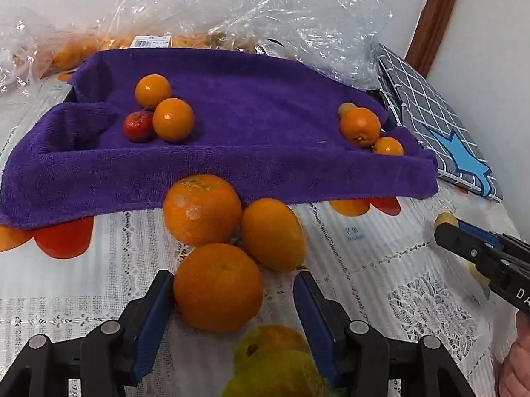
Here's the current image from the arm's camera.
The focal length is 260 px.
Confirm or deny: the orange @ (218, 284) is wider than 0.02 meters.
=> yes
The orange @ (218, 284) from the purple towel @ (265, 132), distance? A rough figure will do.
=> About 0.16 meters apart.
For the orange @ (218, 284) and the purple towel @ (265, 132), whose distance to the camera is larger?
=> The purple towel lies farther out.
